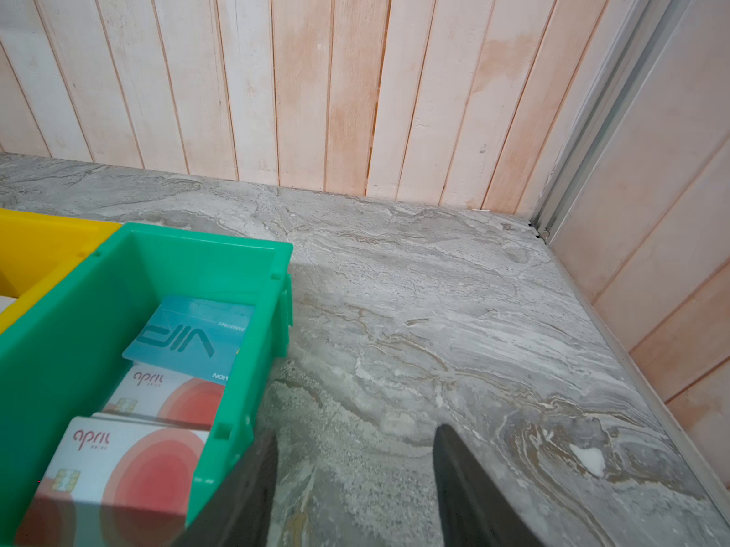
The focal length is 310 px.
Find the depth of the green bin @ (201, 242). 206 millimeters.
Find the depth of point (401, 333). 274 millimeters.
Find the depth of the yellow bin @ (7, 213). 202 millimeters.
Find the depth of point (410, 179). 469 millimeters.
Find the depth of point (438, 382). 243 millimeters.
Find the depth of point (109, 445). 163 millimeters.
